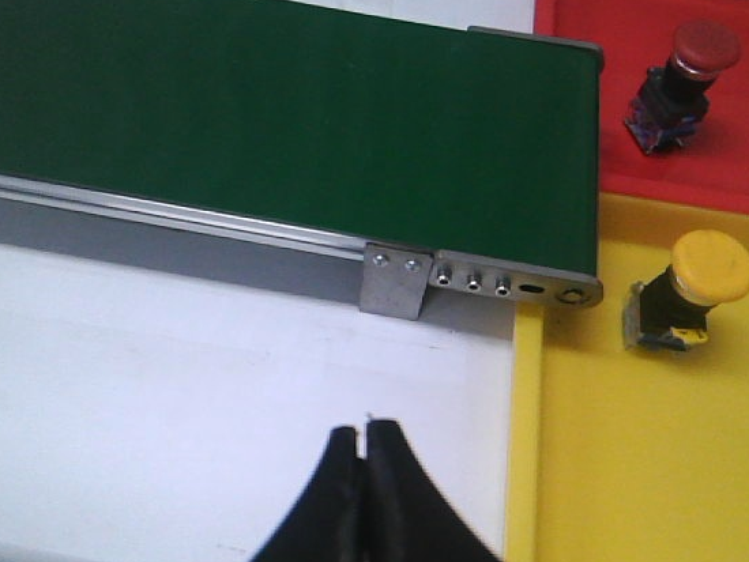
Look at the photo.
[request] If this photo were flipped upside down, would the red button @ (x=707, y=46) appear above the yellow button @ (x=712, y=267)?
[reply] no
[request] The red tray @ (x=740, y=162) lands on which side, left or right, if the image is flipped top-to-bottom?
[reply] right
